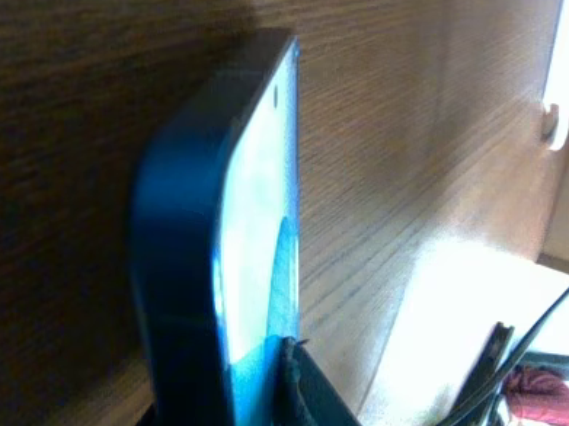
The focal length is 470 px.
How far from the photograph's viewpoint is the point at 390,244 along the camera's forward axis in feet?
0.664

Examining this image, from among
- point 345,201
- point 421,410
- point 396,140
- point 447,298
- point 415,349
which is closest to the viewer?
point 345,201

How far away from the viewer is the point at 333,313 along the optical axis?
17.3cm

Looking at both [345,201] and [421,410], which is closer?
[345,201]

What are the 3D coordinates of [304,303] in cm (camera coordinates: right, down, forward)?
(0.6, 2.9, 15.2)

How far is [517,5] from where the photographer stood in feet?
0.867

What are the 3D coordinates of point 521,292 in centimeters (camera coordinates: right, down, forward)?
(34.3, 11.6, 71.2)

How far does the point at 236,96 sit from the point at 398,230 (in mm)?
152

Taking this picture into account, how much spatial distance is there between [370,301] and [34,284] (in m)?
0.152

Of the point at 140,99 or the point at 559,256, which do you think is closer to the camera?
the point at 140,99

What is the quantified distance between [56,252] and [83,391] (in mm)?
30

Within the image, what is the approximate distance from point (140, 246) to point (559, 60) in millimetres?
429

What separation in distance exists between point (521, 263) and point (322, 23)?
1.975ft

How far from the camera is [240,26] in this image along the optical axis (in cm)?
9.4

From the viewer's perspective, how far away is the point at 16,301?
7.1 cm

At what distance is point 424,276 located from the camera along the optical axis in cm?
26.2

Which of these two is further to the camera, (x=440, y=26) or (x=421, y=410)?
(x=421, y=410)

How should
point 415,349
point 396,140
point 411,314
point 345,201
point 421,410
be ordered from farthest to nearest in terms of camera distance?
point 421,410
point 415,349
point 411,314
point 396,140
point 345,201

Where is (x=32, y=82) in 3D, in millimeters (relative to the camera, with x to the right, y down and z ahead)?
(-35, -18, 63)

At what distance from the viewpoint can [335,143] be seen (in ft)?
0.458

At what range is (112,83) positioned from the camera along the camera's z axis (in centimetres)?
7.4

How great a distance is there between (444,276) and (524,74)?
0.490 feet

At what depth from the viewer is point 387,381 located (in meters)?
0.267
